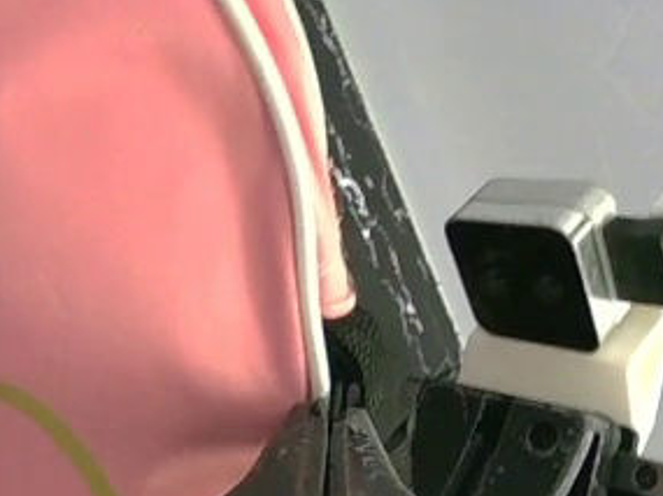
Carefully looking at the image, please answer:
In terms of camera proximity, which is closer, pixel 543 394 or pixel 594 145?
pixel 543 394

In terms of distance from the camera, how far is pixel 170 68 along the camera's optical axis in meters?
0.135

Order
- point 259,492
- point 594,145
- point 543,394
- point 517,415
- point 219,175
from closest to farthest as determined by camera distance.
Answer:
1. point 259,492
2. point 219,175
3. point 517,415
4. point 543,394
5. point 594,145

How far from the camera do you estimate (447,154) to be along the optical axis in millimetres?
717

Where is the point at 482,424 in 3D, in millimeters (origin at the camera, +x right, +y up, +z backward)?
(39, -45, -230)

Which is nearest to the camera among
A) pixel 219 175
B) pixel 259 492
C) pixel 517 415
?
pixel 259 492

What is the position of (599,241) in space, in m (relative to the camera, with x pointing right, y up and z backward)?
(0.069, 0.002, -0.235)

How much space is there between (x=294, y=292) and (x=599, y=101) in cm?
56.6

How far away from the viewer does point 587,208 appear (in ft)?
0.771

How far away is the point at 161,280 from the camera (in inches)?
5.38

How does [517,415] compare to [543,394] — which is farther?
[543,394]

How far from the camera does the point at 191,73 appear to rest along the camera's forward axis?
13.5cm

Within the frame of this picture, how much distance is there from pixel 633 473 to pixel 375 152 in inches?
18.05

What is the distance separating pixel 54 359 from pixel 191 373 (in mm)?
23

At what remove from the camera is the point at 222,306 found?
13.7 centimetres

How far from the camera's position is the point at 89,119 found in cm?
13.7

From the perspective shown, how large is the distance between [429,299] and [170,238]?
1.831 ft

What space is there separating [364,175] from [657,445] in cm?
36.0

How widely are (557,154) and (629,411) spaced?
0.476 metres

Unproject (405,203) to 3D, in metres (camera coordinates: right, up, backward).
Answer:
(0.056, 0.032, -0.681)

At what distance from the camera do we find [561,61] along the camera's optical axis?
25.79 inches

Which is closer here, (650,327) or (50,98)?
(50,98)

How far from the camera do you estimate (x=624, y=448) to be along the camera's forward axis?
9.05 inches
